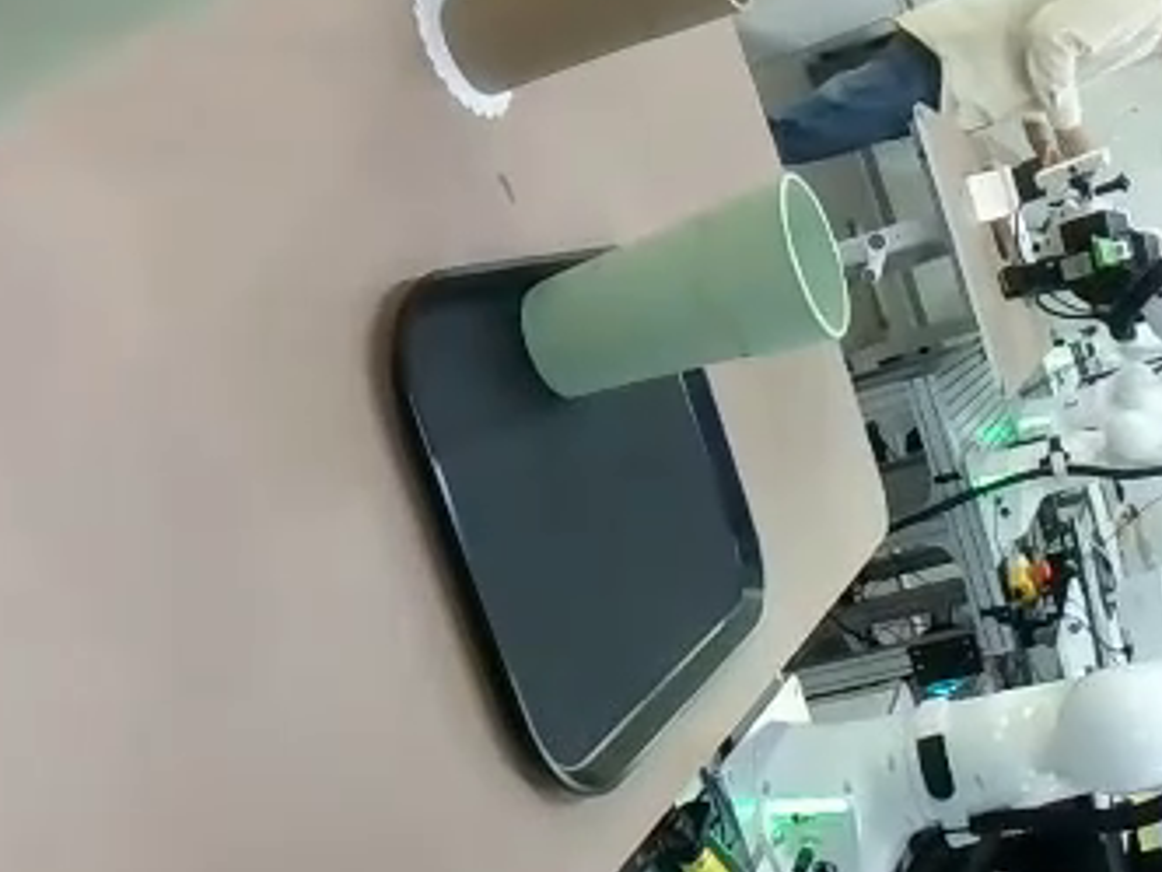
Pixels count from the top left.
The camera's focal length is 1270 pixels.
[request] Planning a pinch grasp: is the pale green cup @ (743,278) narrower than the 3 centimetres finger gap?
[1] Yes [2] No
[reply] 2
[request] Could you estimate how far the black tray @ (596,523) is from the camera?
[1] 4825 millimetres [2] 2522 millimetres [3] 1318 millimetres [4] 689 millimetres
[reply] 4
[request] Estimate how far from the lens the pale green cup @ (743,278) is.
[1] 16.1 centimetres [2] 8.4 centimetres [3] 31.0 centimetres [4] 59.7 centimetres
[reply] 4
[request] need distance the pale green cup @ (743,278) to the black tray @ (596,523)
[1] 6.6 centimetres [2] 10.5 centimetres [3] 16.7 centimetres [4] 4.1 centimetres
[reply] 3
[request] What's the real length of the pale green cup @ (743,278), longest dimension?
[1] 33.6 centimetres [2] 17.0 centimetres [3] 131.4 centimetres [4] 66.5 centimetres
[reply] 2
